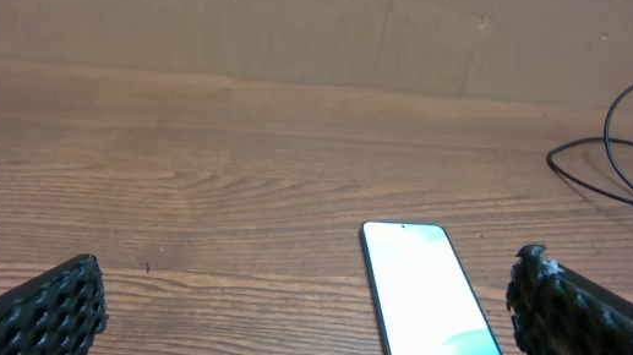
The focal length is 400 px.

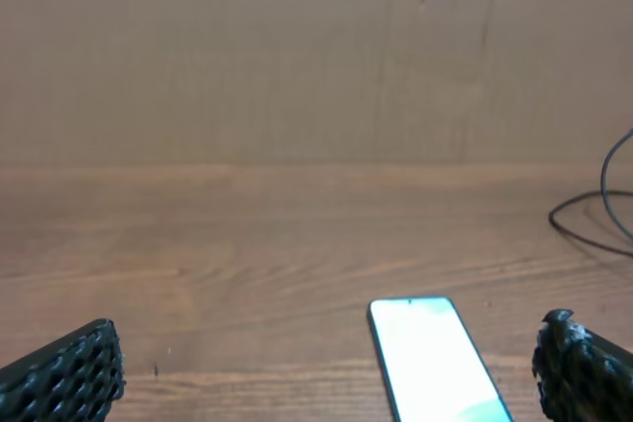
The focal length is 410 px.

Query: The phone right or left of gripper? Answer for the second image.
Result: right
